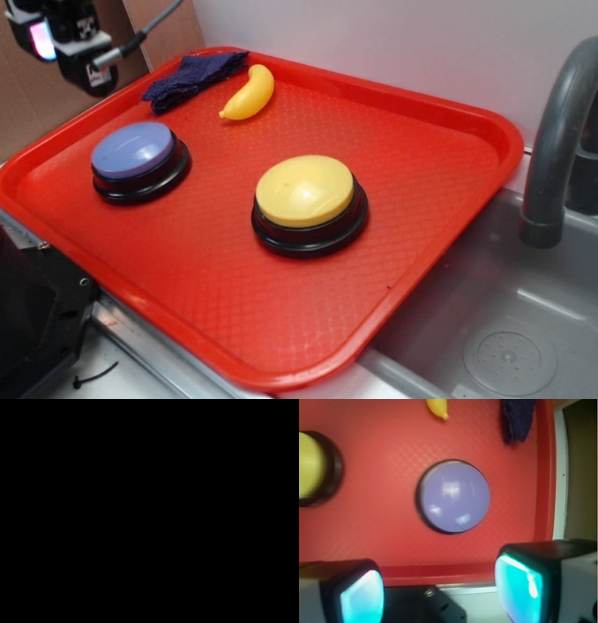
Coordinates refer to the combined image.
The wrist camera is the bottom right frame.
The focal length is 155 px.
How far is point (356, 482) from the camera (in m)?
0.17
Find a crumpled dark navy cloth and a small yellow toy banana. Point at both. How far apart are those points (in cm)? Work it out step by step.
Crumpled dark navy cloth: pixel (517, 420), depth ≈ 17.0 cm
Small yellow toy banana: pixel (438, 408), depth ≈ 16.2 cm
Difference in the image plane ≈ 9.2 cm
Depth difference = 17.0 - 16.2 = 0.8 cm
Total distance = sqrt(difference in the image plane^2 + depth difference^2) = sqrt(9.2^2 + 0.8^2) = 9.2 cm
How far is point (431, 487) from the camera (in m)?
0.15
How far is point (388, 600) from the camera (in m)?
0.18
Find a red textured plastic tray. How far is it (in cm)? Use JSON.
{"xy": [382, 506], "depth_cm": 18.0}
